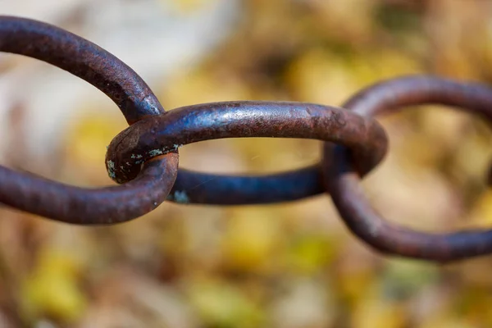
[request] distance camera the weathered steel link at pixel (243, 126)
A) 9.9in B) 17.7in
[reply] A)
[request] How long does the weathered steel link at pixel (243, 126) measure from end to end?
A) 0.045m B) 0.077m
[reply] B)
